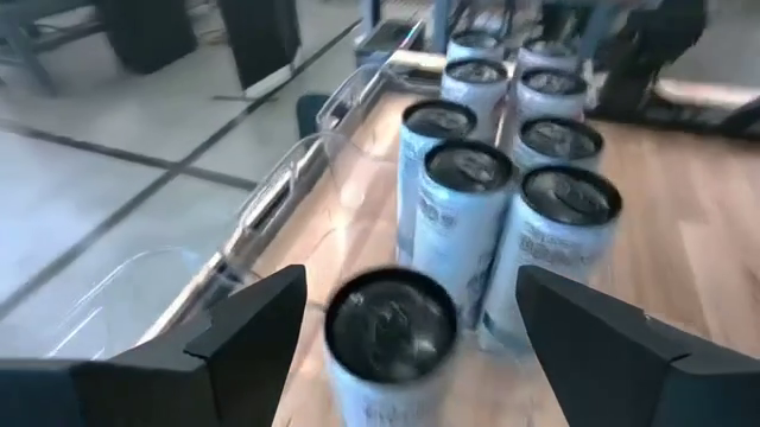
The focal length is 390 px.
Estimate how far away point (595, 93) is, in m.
0.57
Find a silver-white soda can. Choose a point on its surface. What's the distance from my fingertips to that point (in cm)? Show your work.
Where the fingertips would meet: at (418, 284), depth ≈ 11.0 cm
Silver-white soda can: at (473, 83), depth ≈ 31.4 cm
Forward = object depth − fingertip depth = 31.4 − 11.0 = 20.4 cm
Right of the fingertips ≈ 6.4 cm
Down from the fingertips ≈ -12.8 cm
Straight-line distance = √(forward² + right² + down²) = √(20.4² + 6.4² + (-12.8)²) = 24.9 cm
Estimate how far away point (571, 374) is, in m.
0.08
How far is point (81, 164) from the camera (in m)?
2.04
